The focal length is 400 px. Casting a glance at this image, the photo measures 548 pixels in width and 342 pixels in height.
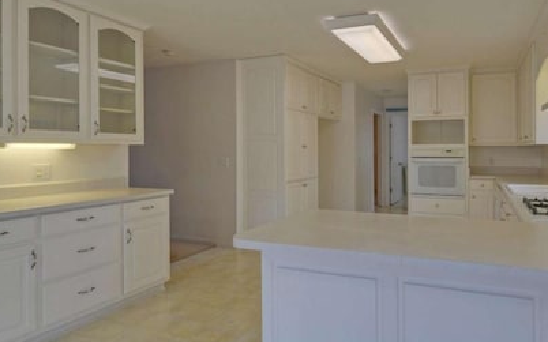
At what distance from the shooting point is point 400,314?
1.44 m

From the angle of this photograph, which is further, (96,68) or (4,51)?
(96,68)

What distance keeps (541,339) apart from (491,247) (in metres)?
0.34

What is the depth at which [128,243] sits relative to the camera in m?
3.21

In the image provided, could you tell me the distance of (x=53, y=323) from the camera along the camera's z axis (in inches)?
106

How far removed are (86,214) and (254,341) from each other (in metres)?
1.44

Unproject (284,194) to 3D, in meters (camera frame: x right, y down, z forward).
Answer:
(0.14, 0.28, 4.76)

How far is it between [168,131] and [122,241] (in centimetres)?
251

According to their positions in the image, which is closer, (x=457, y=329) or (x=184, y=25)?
(x=457, y=329)

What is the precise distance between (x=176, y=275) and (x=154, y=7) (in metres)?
2.42

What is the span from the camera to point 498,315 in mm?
1270

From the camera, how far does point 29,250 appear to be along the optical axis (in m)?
2.55

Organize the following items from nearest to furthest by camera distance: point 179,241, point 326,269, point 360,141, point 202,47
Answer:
point 326,269 < point 202,47 < point 179,241 < point 360,141

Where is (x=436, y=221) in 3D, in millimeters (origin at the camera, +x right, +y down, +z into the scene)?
(829, 256, 1917)

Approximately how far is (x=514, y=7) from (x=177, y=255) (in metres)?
4.12

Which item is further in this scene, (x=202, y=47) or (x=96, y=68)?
(x=202, y=47)

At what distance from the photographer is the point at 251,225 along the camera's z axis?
4.97m

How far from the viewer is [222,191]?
504cm

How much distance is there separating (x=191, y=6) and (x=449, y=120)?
3873mm

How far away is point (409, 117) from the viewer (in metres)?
5.25

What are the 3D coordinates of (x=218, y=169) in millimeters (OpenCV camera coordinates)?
(-661, -12, 5072)

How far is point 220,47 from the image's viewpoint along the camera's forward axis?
4392 millimetres

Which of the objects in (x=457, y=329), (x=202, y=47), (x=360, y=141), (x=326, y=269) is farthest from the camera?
(x=360, y=141)
